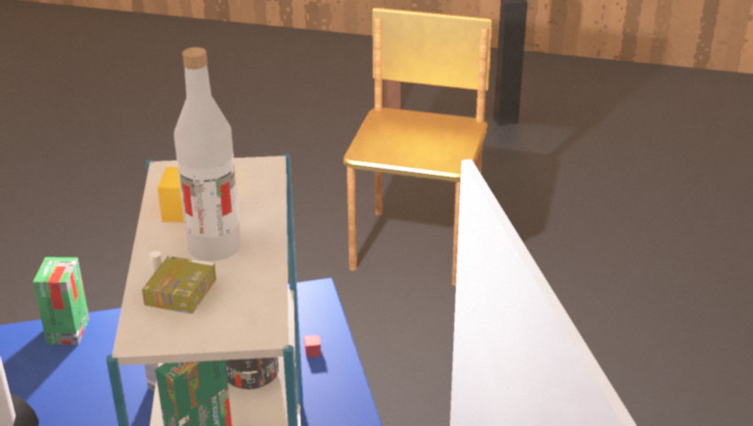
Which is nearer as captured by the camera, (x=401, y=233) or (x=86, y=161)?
(x=401, y=233)

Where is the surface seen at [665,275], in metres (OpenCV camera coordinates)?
(1.040, 0.225, 3.868)

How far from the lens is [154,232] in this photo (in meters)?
1.568

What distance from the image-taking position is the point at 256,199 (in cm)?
164.5

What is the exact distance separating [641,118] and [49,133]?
2.661 m

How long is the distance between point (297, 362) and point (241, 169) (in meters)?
0.442

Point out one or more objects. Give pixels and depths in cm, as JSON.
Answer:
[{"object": "cap", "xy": [155, 260], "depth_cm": 147.1}, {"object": "block", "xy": [313, 346], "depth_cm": 216.2}]

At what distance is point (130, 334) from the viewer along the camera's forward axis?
1.374m

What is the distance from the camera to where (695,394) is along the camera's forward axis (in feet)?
10.971

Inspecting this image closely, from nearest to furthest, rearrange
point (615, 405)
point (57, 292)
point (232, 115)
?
point (615, 405), point (57, 292), point (232, 115)

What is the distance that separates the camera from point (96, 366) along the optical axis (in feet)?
7.067

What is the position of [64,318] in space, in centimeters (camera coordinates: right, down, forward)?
(-63.1, 21.3, 217.4)

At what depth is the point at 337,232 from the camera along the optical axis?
4.112 meters

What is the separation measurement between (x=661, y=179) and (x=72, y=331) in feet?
9.480

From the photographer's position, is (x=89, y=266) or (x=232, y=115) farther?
(x=232, y=115)

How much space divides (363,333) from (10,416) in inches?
74.32

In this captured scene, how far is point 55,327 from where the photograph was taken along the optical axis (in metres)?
2.188

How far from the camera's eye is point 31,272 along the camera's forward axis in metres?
3.897
